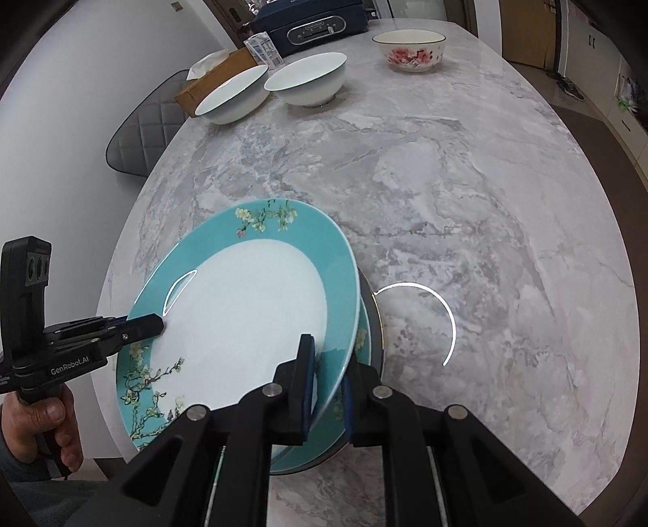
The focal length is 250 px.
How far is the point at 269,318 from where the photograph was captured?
0.524 feet

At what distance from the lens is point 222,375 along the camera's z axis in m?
0.157

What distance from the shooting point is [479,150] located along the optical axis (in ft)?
0.612

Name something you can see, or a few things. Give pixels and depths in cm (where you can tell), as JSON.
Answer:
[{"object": "dark case", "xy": [316, 20]}, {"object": "grey quilted chair", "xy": [141, 134], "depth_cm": 59.8}, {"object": "wooden tissue box", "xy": [211, 77]}, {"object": "dark-edged plate", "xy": [378, 324]}, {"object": "red-flowered bowl", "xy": [409, 50]}]

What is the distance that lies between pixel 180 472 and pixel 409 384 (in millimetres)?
143

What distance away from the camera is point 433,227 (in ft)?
0.585

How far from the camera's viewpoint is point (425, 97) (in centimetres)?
23.7

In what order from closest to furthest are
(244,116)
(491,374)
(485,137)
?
(491,374) → (485,137) → (244,116)

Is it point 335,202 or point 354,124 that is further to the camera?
point 354,124

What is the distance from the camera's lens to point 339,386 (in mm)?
95

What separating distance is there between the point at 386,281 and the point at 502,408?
0.127 meters

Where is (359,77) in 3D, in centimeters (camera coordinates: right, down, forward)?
(5.7, -33.1, 30.0)

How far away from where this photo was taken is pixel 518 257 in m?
0.146

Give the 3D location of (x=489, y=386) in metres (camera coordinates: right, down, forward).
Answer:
(0.109, 0.069, 0.127)

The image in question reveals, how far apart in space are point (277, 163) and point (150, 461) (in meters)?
0.296

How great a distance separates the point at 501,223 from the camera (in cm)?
15.9

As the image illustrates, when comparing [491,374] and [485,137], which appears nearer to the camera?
[491,374]

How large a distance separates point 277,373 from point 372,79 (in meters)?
0.412
